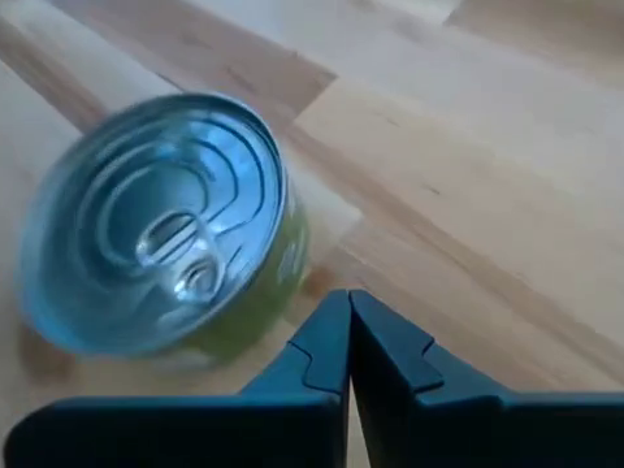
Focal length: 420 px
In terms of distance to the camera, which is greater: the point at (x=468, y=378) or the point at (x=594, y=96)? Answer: The point at (x=594, y=96).
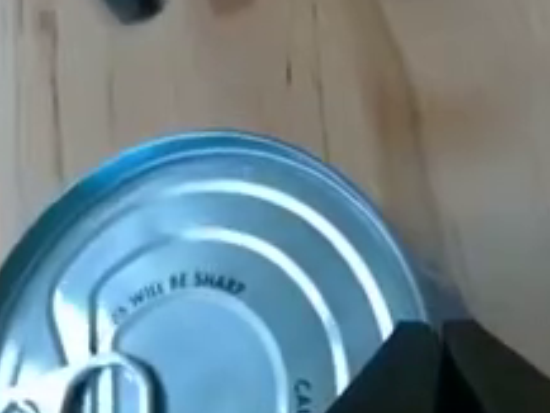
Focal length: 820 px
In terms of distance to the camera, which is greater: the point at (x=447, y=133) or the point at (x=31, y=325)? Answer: The point at (x=447, y=133).
